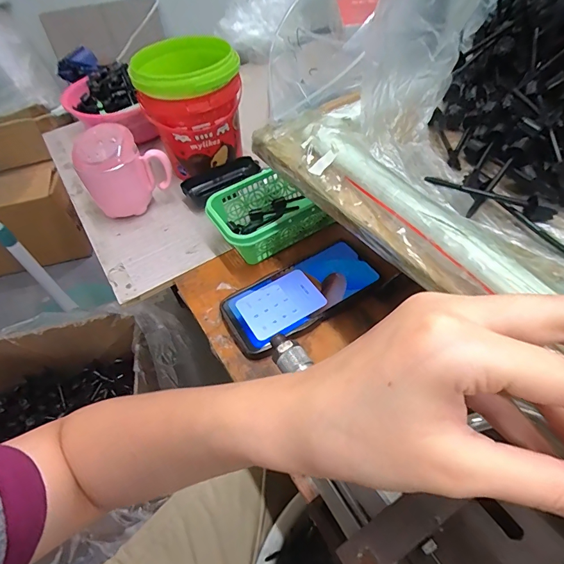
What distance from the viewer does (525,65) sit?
0.325m

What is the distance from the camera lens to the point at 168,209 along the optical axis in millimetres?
525

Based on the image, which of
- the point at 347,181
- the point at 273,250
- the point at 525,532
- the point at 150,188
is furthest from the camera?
the point at 150,188

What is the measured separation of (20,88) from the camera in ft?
3.895

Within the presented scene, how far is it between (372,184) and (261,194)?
21.3 cm

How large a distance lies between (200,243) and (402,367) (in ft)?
1.270

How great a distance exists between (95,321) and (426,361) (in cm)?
75.6

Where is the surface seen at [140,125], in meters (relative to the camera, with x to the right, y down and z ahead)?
(-0.221, -0.245, 0.585)

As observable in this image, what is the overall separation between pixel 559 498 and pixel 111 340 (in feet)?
2.654

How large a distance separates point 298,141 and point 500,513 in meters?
0.309

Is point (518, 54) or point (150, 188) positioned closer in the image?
point (518, 54)

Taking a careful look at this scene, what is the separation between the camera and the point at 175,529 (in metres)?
0.398

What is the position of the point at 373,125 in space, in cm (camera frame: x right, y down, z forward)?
(6.4, -10.9, 26.2)

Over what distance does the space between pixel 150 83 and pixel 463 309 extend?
452 mm

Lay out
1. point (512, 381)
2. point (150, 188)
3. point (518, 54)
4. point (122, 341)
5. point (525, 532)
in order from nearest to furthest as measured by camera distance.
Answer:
point (512, 381) < point (525, 532) < point (518, 54) < point (150, 188) < point (122, 341)

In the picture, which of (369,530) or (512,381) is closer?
(512,381)

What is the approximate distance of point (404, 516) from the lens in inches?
7.27

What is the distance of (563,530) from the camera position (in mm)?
213

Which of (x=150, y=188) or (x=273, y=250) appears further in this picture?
(x=150, y=188)

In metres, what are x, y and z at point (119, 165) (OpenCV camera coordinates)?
(-0.197, -0.142, 0.453)

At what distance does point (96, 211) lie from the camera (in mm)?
523

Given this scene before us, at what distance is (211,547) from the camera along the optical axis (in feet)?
1.254

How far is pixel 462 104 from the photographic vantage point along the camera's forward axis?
0.334m
